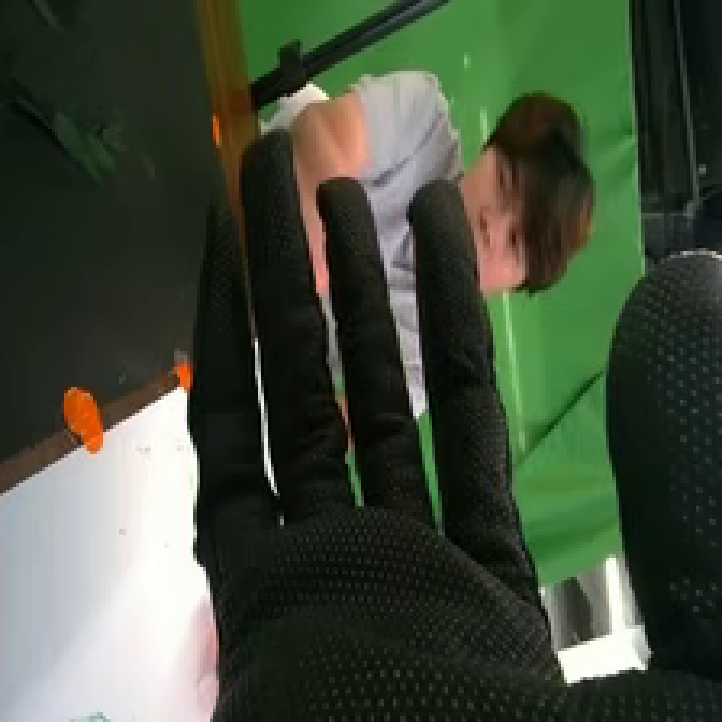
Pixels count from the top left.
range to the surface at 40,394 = 14.8 cm
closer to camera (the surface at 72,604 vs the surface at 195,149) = the surface at 72,604
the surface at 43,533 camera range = 14.1 cm
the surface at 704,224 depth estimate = 112.6 cm
